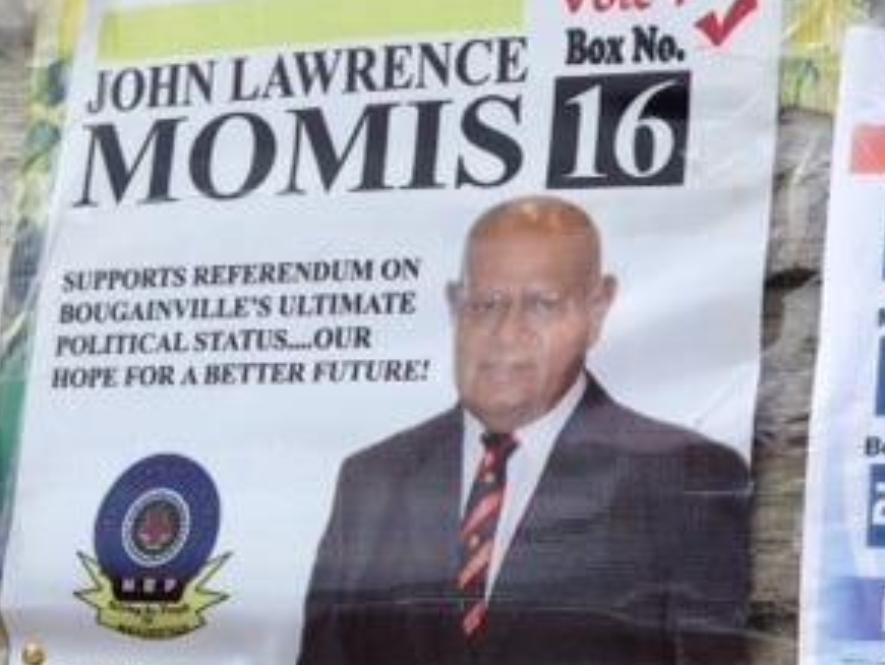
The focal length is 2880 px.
Give an estimate of the overall length of the party logo emblem near x=157, y=550. I need it in cm. Format: JSON
=> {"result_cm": 7.4}
Any idea how wide the party logo emblem near x=157, y=550 is, in cm? Format: JSON
=> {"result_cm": 5.3}
